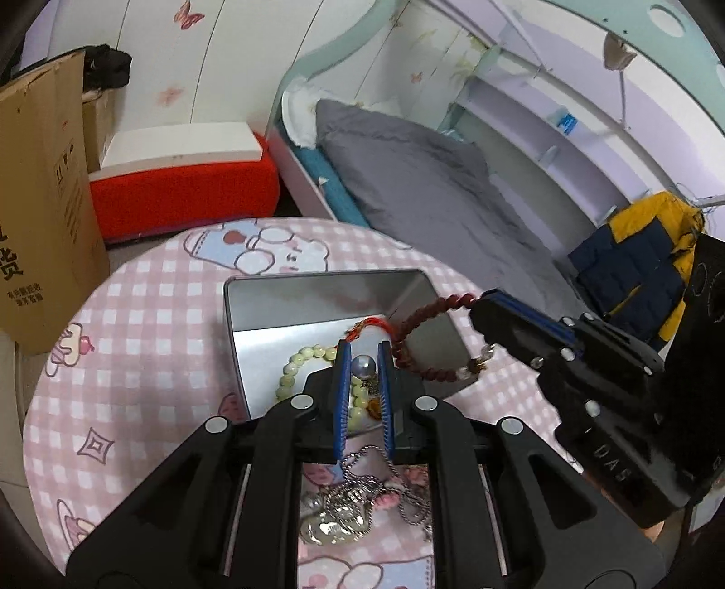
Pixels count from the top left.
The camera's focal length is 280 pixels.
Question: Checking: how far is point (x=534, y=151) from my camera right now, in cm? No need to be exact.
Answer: It's 125 cm away.

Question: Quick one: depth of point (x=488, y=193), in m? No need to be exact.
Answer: Estimated at 1.24 m.

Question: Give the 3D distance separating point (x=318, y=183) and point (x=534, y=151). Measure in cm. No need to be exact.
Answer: It's about 123 cm.

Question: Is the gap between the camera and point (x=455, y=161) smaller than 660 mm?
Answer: no

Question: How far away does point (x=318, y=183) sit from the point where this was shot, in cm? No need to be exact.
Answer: The depth is 90 cm.

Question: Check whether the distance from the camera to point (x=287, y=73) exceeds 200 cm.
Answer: no

